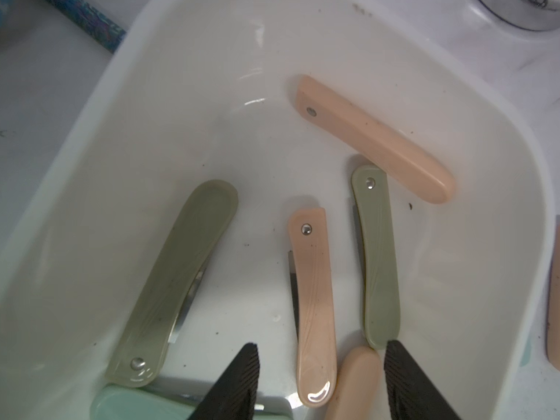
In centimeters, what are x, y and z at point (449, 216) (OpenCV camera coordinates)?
(9.9, 0.4, 13.2)

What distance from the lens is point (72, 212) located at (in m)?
0.074

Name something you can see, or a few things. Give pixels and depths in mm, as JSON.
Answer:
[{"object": "mint knife", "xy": [130, 408], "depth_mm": 120}, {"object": "peach fruit knife", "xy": [312, 307], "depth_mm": 129}, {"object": "olive knife", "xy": [377, 257], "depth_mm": 132}, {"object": "storage box", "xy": [512, 181], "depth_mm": 96}]

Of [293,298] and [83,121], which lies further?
[293,298]

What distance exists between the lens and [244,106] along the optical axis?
13.2 cm

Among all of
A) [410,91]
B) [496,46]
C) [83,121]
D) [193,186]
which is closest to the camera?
[83,121]

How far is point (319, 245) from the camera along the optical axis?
0.131 m

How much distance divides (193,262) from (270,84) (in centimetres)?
8.9

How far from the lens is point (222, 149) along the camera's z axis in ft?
0.435

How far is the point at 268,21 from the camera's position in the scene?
0.089 metres

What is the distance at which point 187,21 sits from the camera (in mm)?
77

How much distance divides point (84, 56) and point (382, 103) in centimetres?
14.4

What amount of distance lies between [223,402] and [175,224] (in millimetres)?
78

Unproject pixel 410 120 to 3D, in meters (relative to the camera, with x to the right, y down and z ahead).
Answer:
(0.063, -0.040, 0.111)

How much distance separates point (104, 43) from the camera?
5.17 inches

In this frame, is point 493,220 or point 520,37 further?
point 520,37

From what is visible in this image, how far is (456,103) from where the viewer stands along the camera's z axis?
0.091m

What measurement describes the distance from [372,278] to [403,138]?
72 millimetres
